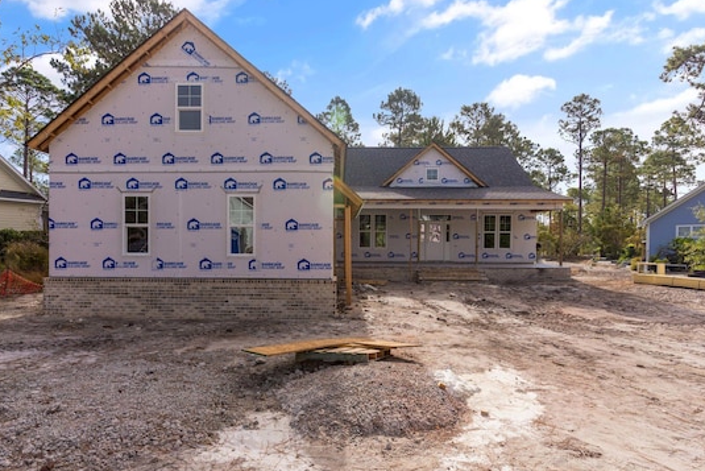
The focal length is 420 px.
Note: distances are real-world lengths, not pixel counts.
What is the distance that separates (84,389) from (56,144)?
8.35 metres

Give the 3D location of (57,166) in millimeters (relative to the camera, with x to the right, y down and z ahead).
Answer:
(-7847, -1822, 10876)

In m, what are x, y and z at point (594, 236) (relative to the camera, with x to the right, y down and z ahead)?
(19.21, 0.13, 34.70)

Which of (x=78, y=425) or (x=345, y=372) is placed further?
(x=345, y=372)

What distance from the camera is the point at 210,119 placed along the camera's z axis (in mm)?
11123

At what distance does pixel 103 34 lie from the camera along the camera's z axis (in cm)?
2450

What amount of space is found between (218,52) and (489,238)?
15601 mm

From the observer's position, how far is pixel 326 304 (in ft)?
35.9

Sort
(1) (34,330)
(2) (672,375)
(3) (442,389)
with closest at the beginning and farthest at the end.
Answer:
1. (3) (442,389)
2. (2) (672,375)
3. (1) (34,330)

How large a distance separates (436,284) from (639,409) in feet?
41.4

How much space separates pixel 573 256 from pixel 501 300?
23592 millimetres

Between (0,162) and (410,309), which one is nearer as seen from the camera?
(410,309)

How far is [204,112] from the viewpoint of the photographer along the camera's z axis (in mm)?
11112

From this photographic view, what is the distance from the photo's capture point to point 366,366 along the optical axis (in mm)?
6266

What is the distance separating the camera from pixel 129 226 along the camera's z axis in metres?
10.9

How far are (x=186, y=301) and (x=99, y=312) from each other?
7.65 feet

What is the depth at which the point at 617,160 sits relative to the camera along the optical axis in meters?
46.2

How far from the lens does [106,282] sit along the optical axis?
35.3 feet

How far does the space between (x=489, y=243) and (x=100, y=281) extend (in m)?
17.4

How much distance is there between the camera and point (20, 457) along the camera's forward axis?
376cm

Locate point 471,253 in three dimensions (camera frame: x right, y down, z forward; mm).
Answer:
(5918, 936, 21561)

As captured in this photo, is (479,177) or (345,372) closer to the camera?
(345,372)

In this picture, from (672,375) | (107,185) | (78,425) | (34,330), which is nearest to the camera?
(78,425)
